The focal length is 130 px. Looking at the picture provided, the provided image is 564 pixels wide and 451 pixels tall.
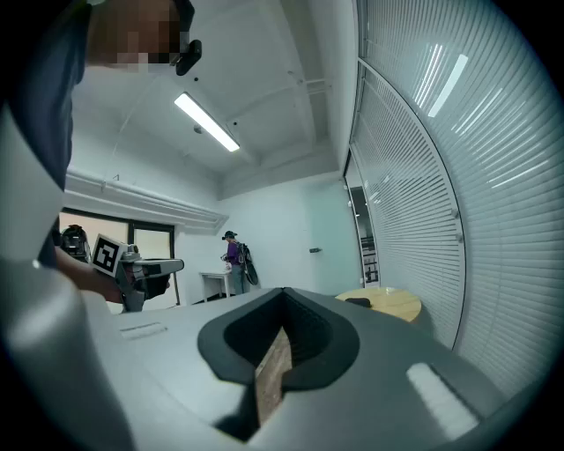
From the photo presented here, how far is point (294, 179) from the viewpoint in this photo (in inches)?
110.04

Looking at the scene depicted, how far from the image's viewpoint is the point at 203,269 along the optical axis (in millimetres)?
2778

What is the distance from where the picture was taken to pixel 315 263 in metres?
2.43

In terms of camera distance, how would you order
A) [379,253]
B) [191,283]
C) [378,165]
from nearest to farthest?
1. [378,165]
2. [379,253]
3. [191,283]

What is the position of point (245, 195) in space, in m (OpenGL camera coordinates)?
(-0.914, 0.681, -3.119)

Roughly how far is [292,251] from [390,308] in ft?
6.75

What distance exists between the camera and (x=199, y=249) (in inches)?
109.66

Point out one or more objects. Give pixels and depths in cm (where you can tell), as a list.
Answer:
- table (391, 306): 61.6 cm
- glasses case (359, 303)

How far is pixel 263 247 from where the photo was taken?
2810 millimetres

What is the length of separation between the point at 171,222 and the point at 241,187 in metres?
1.81

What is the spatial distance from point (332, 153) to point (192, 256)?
380.6cm

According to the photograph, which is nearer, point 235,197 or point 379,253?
point 379,253

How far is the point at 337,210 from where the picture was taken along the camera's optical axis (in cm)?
238.9

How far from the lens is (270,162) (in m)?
3.04

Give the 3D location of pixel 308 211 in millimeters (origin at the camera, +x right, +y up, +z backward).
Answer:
(503, 223, -2572)

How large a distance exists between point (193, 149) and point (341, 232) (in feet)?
11.62

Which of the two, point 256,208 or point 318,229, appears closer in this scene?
point 318,229

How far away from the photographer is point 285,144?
114.57 inches
